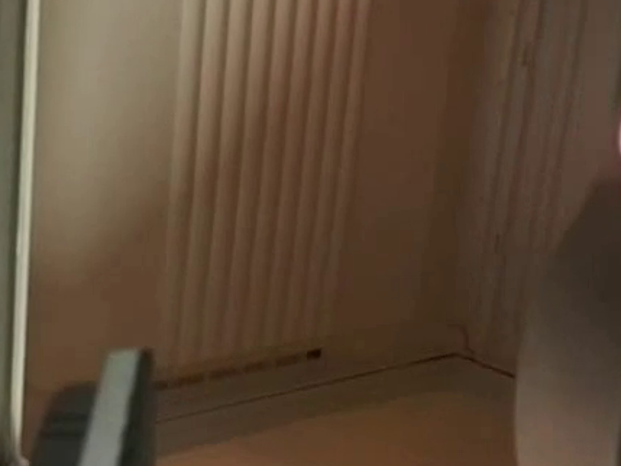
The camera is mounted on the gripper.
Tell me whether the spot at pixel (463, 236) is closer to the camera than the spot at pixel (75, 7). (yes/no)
no
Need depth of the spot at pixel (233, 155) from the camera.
43.3 cm
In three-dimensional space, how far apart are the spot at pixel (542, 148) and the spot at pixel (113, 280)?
22.3 cm
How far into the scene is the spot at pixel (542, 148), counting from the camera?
51.3 cm
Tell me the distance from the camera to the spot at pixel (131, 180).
39.6 cm
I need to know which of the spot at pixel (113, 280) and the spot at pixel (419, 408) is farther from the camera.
the spot at pixel (419, 408)
